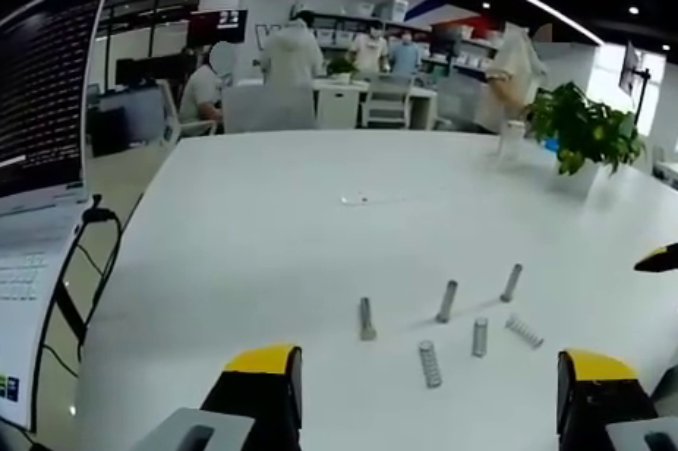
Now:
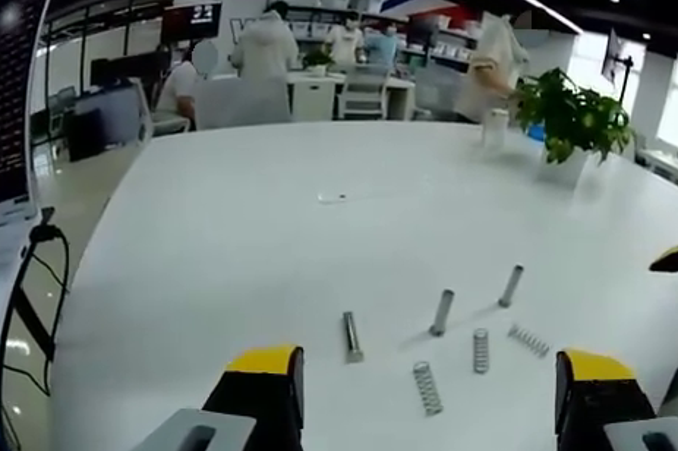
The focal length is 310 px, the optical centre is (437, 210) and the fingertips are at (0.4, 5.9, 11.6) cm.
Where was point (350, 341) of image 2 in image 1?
[365, 322]
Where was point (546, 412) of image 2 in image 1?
[548, 408]
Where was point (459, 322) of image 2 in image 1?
[462, 312]
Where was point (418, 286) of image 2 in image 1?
[427, 279]
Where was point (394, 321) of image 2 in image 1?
[404, 306]
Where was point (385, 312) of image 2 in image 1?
[397, 299]
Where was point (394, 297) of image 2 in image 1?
[406, 288]
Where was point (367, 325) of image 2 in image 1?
[380, 309]
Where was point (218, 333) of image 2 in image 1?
[245, 312]
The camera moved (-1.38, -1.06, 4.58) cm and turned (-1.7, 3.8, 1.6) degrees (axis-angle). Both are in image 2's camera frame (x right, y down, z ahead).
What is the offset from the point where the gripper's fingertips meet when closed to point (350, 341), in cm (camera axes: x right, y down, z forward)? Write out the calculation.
Match in image 1: (365, 322)
Lens distortion: too large to triangulate
Estimated depth: about 28.0 cm
Right of the camera: about -8.6 cm
Down from the camera: about 13.0 cm
Offset = (right, down, depth) - fingertips = (-8.6, 13.0, 28.0) - (0.4, 5.9, 11.6) = (-9.0, 7.1, 16.4) cm
Would closing now pinch that exact spot? no
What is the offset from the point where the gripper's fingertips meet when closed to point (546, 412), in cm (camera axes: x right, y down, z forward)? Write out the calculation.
Match in image 1: (548, 408)
Lens distortion: too large to triangulate
Estimated depth: about 23.8 cm
Right of the camera: about 10.5 cm
Down from the camera: about 19.3 cm
Offset = (right, down, depth) - fingertips = (10.5, 19.3, 23.8) - (0.4, 5.9, 11.6) = (10.1, 13.4, 12.2) cm
Would closing now pinch that exact spot? no
